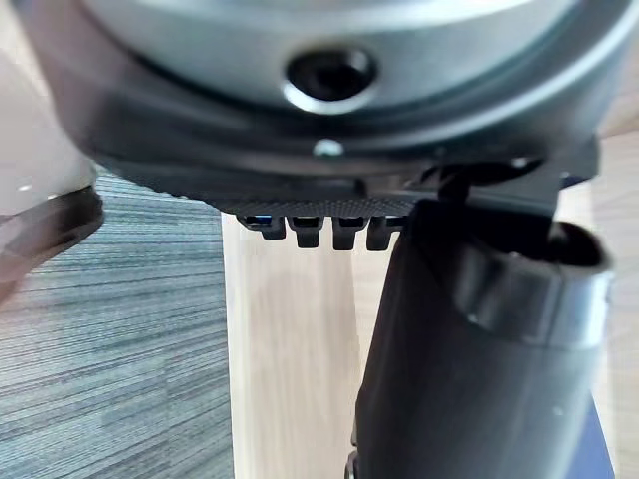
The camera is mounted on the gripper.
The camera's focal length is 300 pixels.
Input: What's farther from the viewpoint: the spot at pixel [289, 303] or the spot at pixel [62, 361]?
1. the spot at pixel [62, 361]
2. the spot at pixel [289, 303]
Output: 2
Input: Could you estimate how far the spot at pixel [113, 329] is from the camera?
1. 0.31 m
2. 0.46 m
3. 0.67 m
Output: 2
Input: So how far away from us is the spot at pixel [39, 403] in this picture?
1. 0.86 m
2. 0.39 m
Output: 2
Input: Tell me the distance from the camera to the spot at pixel [294, 327].
1. 0.31 m
2. 0.64 m
Output: 2
Input: Depth reading at the spot at pixel [180, 207]?
1. 1.10 m
2. 0.54 m
Output: 2
Input: Is the spot at pixel [151, 423] out past 0.2 m from the camera?
1. Yes
2. No
Output: 1
Input: The spot at pixel [39, 403] to the spot at pixel [151, 423], how far?
1. 0.06 m
2. 0.10 m
3. 0.04 m
4. 0.16 m
Output: 4
